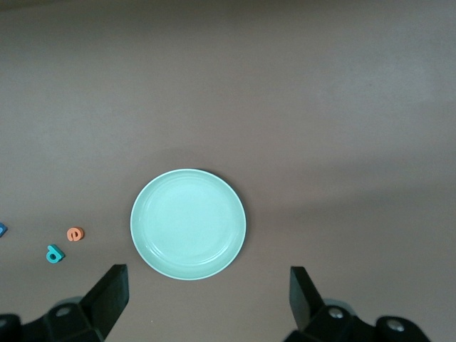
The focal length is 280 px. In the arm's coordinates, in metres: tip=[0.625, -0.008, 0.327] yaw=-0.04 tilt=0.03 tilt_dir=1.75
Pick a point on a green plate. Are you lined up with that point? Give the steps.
Green plate: pixel (189, 224)
Where the gripper would land: (222, 190)
Gap right in the image: about -0.062 m
Gap up in the image: about -0.064 m
Image right, in the arm's axes = (cos(yaw), sin(yaw)) = (cos(-0.04), sin(-0.04)) = (0.999, -0.040)
Image up, in the arm's axes = (-sin(yaw), cos(yaw)) = (0.040, 0.999)
Move = gap right * image right + gap up * image up = -0.062 * (0.999, -0.040) + (-0.064) * (0.040, 0.999) = (-0.064, -0.061) m
Goal = tip + move = (0.625, -0.008) + (-0.064, -0.061) = (0.561, -0.069) m
Length of the move = sqrt((-0.064)^2 + (-0.061)^2) = 0.088 m
Lined up (within 0.02 m)? 0.088 >= 0.02, so no
